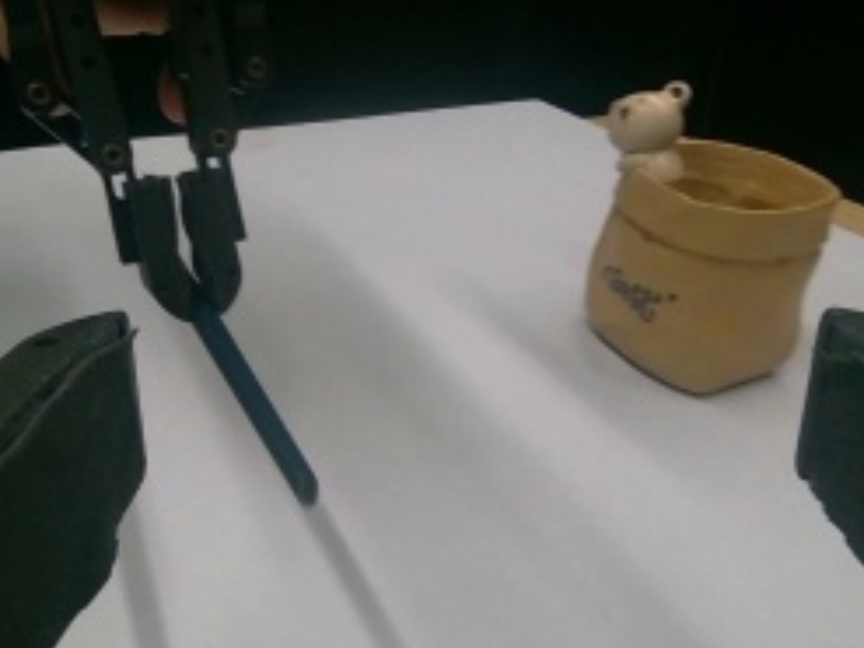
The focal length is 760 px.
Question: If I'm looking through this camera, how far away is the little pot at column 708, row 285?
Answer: approx. 27.0 centimeters

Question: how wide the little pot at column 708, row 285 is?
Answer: approx. 7.6 centimeters

